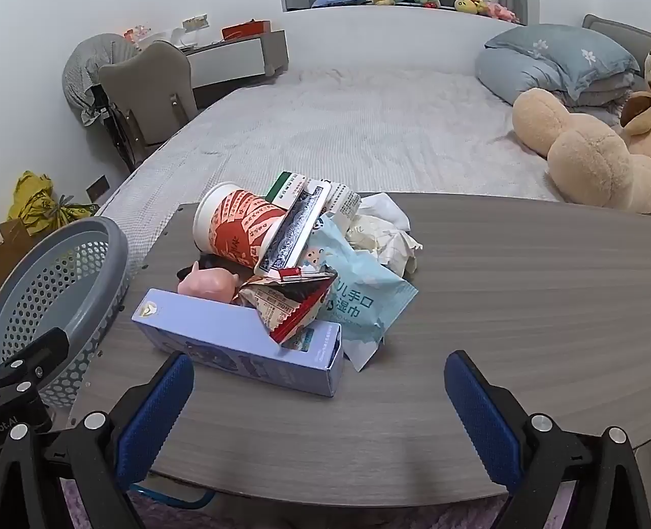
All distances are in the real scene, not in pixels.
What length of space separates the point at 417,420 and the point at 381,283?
0.091 metres

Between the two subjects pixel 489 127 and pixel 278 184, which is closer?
pixel 278 184

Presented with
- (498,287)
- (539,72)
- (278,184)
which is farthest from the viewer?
(539,72)

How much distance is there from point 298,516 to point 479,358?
66.1 cm

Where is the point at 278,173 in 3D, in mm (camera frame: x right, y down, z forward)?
(-95, -183, 606)

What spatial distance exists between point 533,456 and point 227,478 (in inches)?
6.83

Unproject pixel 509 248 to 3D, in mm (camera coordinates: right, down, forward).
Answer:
(184, -17, 274)

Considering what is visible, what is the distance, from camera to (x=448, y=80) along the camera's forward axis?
4.120 ft

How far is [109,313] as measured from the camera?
247 millimetres

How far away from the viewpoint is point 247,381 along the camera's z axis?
20.3 cm

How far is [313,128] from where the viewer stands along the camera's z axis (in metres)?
0.785

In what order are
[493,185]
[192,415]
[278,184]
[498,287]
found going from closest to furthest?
[192,415]
[498,287]
[278,184]
[493,185]

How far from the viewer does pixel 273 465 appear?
16.0cm

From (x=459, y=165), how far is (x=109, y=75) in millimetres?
1374

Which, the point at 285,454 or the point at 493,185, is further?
the point at 493,185

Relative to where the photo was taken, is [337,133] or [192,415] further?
[337,133]

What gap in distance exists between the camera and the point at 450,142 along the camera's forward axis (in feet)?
2.263

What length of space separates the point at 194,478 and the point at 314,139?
729mm

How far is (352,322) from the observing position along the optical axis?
19.0cm

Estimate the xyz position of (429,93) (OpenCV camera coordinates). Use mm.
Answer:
(413, -676, 1051)

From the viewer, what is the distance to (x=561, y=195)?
51.0 centimetres

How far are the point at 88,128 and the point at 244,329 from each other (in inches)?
70.69

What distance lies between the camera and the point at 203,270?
0.243 meters
